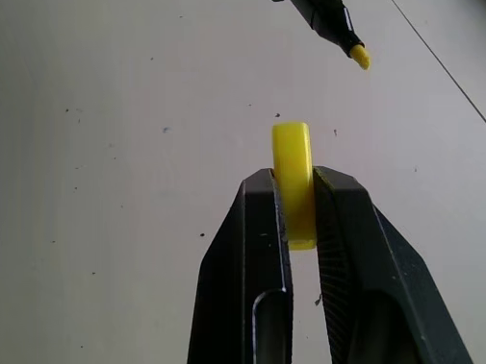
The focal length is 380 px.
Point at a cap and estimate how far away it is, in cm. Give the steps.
Pixel: (293, 167)
Edges: (289, 121), (299, 249)
Span in the image = sqrt((299 - 289)^2 + (249 - 121)^2) = 128 px
True span ≈ 3.3 cm
Distance from the camera = focal length * true span / span in the image = 380 * 3.3 / 128 = 9.8 cm
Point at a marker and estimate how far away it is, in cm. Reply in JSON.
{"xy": [329, 22], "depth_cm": 12.9}
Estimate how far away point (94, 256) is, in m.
0.179
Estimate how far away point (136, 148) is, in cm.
21.5
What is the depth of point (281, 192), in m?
0.094
